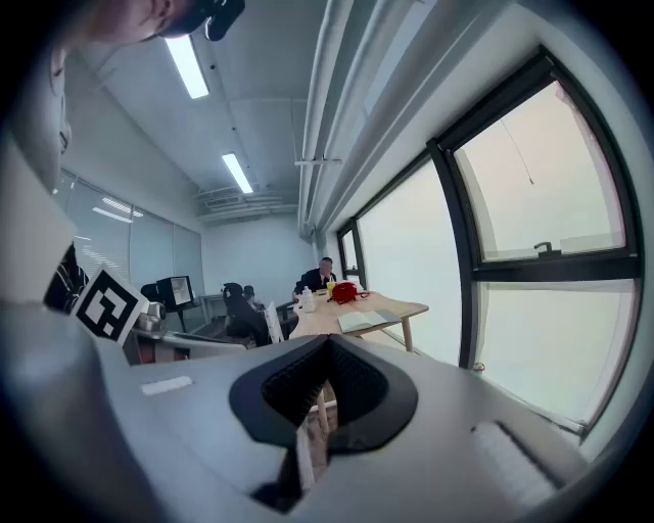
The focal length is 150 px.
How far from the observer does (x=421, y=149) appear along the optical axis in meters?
0.882

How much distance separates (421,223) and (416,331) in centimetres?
104.7

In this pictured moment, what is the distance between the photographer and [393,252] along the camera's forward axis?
1608 millimetres

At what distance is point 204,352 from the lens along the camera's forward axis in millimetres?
116

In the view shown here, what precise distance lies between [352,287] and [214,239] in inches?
160.66

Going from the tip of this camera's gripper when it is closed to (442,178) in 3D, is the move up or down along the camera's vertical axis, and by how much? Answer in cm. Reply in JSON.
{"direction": "up", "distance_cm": 54.6}

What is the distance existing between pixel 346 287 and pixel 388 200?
3.408ft

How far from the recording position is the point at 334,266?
3180 millimetres

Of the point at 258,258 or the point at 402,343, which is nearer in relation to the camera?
the point at 402,343

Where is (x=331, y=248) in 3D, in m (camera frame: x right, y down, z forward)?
(0.045, -0.184, 3.215)

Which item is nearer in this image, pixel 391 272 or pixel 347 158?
pixel 347 158

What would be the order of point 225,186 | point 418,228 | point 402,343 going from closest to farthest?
point 418,228, point 402,343, point 225,186

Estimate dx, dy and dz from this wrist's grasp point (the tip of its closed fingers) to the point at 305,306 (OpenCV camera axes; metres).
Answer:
(-0.173, 0.312, 0.987)

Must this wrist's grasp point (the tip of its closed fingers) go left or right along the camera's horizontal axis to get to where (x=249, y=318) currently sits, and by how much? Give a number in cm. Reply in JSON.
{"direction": "left", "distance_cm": 69.7}

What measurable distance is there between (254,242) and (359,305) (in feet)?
11.795

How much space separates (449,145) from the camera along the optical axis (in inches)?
26.37

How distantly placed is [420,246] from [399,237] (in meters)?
0.302

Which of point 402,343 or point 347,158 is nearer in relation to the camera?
point 347,158

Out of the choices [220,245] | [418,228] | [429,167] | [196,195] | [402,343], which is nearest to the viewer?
[429,167]

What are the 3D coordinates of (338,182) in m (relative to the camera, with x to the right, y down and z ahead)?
(0.110, -0.888, 1.710)

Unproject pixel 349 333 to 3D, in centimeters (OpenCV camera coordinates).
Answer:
(9.6, 35.8, 67.6)

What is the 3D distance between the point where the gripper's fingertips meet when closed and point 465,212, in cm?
103.8

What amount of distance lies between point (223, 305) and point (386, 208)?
14.005 ft

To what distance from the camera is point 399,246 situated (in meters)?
1.507

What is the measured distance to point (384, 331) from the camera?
1861mm

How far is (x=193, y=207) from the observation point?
297.4 centimetres

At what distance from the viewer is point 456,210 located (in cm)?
73.4
